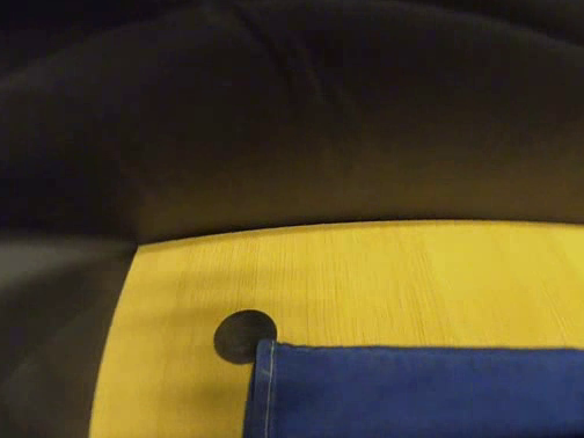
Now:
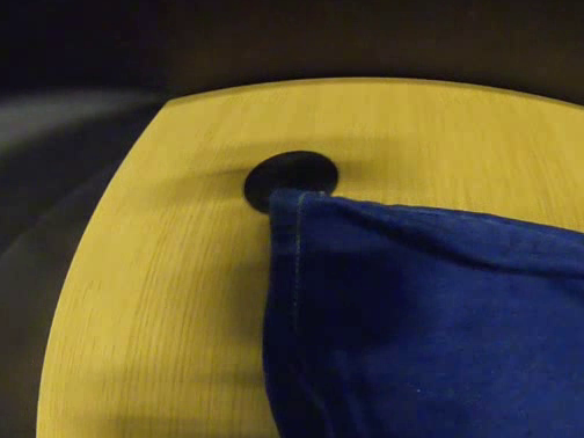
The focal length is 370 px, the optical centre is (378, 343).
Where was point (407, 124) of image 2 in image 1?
[320, 270]
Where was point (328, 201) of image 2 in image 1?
[272, 341]
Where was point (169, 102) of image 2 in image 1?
[140, 249]
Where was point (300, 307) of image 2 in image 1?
[265, 414]
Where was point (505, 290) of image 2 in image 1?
[391, 388]
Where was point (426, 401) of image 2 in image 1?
out of view
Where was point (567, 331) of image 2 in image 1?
[437, 409]
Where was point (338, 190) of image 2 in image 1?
[278, 331]
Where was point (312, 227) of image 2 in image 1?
[264, 361]
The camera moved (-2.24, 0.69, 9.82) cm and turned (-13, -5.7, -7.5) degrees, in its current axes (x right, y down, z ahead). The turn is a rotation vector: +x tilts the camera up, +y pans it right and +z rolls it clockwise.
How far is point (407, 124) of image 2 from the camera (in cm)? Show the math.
Match in image 1: (320, 270)
Lens distortion: too large to triangulate
Depth by eye ≈ 18.3 cm
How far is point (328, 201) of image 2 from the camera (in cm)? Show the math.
Match in image 1: (272, 341)
Lens distortion: too large to triangulate
Depth by eye ≈ 16.2 cm
